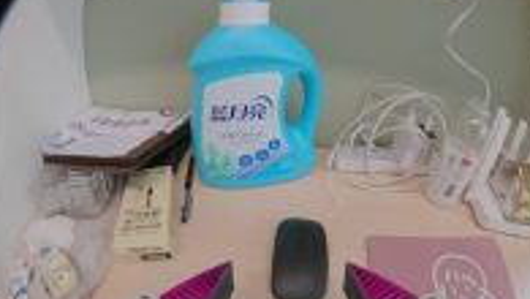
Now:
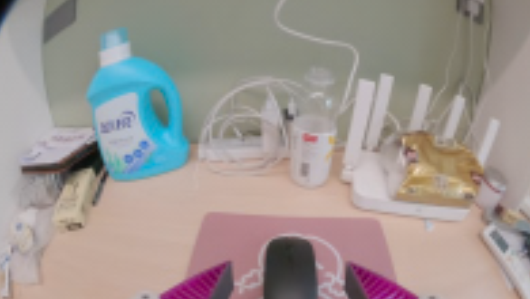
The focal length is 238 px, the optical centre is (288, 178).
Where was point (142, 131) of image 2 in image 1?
[277, 127]
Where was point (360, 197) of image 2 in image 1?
[488, 218]
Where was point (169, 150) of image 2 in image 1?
[300, 155]
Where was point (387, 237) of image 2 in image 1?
[502, 253]
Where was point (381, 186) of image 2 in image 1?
[497, 207]
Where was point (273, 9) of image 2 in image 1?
[420, 19]
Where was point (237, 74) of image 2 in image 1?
[375, 78]
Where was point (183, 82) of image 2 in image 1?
hidden
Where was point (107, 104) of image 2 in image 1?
[231, 81]
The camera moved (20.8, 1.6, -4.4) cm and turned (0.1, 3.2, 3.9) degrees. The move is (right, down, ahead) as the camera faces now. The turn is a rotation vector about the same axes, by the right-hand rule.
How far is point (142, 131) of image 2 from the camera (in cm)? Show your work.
In image 1: (277, 127)
Lens distortion: too large to triangulate
Depth ≈ 33.8 cm
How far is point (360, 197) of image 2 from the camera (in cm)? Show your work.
In image 1: (488, 218)
Lens distortion: too large to triangulate
Depth ≈ 34.1 cm
